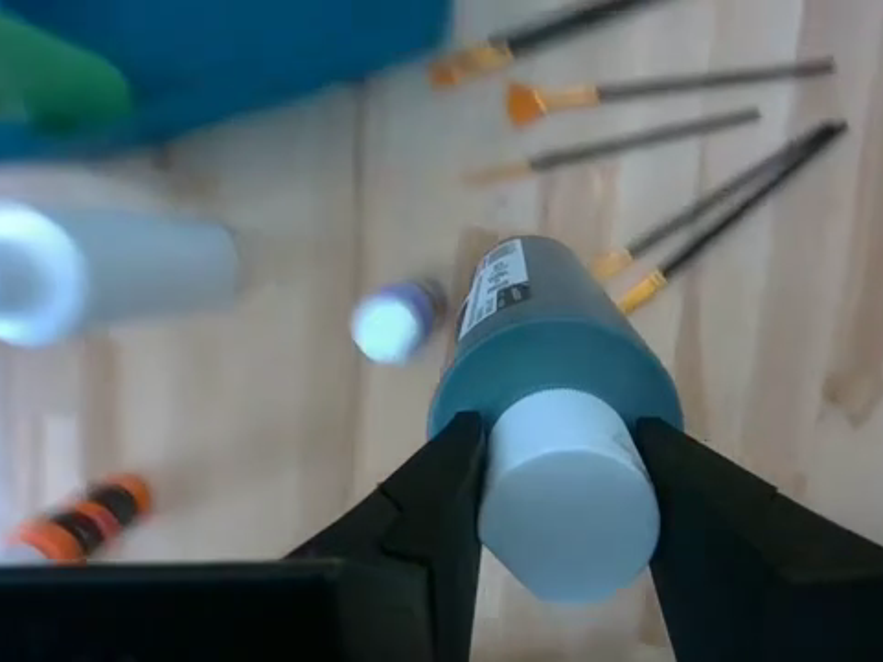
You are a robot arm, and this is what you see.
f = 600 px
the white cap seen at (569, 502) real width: 24 millimeters
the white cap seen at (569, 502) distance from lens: 84 millimeters
